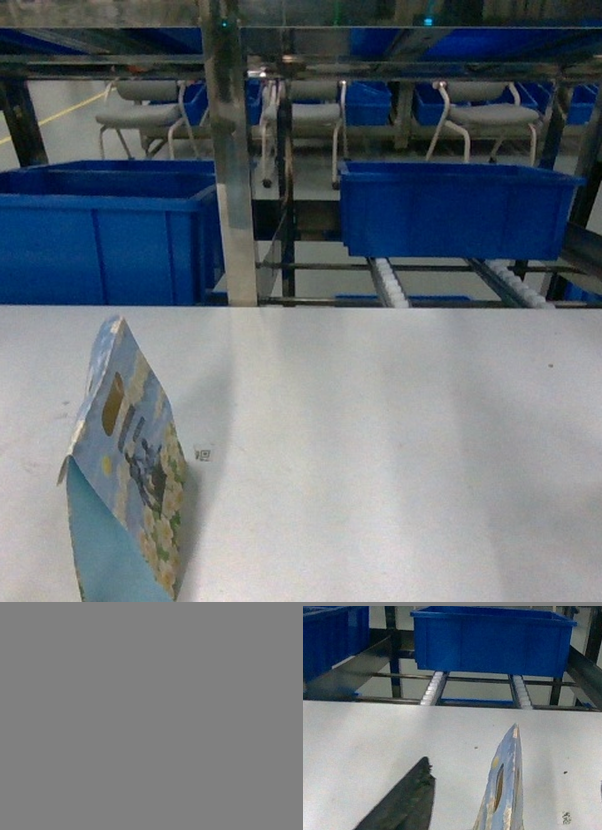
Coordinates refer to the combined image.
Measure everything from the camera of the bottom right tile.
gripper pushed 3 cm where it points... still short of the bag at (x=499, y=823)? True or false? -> True
